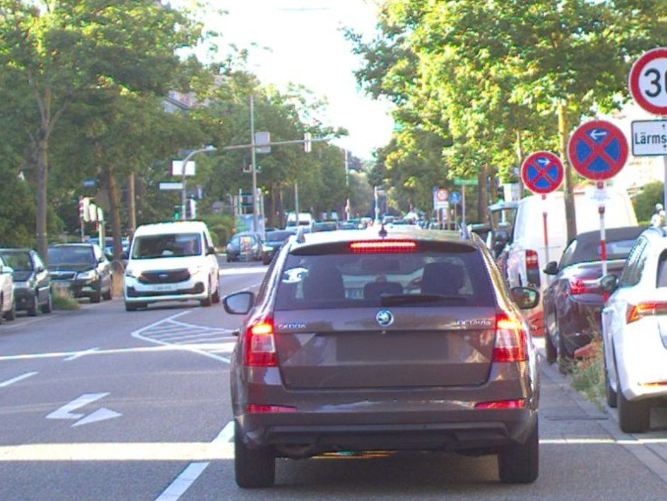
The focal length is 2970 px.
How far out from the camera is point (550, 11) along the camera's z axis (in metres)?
41.0

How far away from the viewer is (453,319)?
51.5ft

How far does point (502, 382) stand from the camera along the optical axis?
15.7 meters

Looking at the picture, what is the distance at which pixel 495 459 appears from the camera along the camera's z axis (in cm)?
1685

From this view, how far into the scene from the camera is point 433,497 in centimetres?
1633

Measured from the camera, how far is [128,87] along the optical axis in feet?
216

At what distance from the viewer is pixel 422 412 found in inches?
615

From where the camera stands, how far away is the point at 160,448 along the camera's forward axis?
68.1ft

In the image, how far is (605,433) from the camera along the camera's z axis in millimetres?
21186
